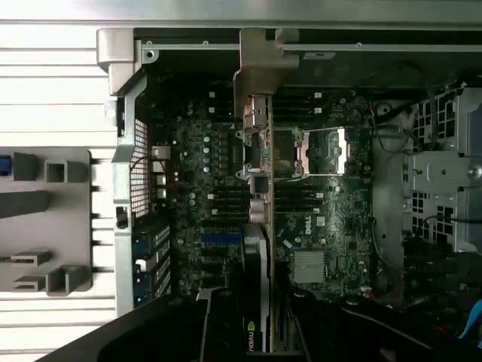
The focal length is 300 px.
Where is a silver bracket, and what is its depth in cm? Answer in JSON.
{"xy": [435, 171], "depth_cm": 34.0}
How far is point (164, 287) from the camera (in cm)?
36.8
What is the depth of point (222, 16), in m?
0.266
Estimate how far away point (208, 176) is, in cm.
41.3
